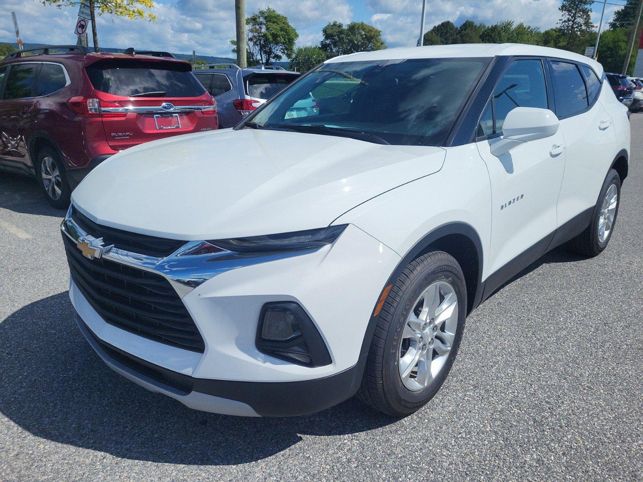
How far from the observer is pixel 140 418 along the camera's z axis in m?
2.38

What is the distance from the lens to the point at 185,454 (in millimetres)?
2170

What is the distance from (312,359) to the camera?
6.08 ft

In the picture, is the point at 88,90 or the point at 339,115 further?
the point at 88,90

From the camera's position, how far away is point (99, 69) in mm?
5590

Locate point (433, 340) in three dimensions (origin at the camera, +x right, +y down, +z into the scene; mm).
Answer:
(532, 471, 2412)

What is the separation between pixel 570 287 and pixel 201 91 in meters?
4.81

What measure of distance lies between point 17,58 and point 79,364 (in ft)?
18.5

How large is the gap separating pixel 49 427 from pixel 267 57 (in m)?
76.0

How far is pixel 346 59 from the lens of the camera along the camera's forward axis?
3.60 metres

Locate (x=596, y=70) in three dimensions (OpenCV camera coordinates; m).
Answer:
(2.35, -1.46, 4.34)

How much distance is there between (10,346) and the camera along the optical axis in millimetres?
2979

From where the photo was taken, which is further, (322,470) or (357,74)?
(357,74)

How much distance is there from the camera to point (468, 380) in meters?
2.71

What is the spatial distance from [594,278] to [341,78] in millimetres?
2592

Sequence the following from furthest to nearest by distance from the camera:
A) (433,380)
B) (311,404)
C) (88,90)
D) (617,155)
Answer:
(88,90) → (617,155) → (433,380) → (311,404)

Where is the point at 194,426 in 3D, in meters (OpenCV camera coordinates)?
(-0.59, 0.86, 2.35)

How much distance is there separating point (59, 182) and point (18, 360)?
368 centimetres

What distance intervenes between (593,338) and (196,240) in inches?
103

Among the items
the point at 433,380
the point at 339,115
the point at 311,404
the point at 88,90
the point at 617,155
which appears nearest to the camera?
the point at 311,404

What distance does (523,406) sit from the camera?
2484 millimetres

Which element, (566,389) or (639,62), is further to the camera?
(639,62)

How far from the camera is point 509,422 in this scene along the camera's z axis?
2.37m
